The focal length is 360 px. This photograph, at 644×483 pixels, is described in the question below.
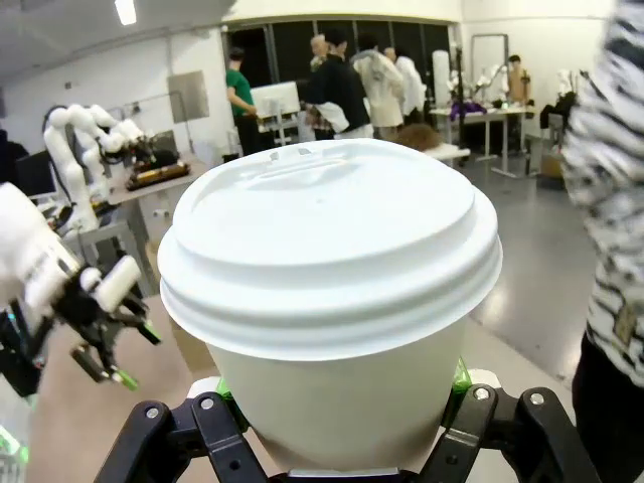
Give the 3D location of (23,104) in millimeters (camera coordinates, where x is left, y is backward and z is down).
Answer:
(4850, -4158, -2344)

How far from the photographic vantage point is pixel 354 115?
2.867 meters

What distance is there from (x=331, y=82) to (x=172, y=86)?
3.938 meters

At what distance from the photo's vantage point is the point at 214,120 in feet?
19.283

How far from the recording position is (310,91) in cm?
283.9

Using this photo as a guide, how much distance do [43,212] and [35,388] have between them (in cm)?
130.7

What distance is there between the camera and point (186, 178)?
1.917 m

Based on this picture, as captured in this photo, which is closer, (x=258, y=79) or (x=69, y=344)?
(x=69, y=344)

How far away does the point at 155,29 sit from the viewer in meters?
4.685

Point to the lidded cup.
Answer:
[332, 253]

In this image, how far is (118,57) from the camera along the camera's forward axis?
187.24 inches

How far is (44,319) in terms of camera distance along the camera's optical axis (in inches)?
14.64

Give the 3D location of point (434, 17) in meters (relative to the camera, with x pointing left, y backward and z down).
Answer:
(-2.393, -6.496, -4.935)

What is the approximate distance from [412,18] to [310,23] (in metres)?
2.234

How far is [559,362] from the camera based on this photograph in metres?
1.544

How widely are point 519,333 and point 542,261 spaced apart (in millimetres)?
901

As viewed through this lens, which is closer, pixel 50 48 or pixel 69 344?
pixel 69 344

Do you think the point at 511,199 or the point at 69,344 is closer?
the point at 69,344
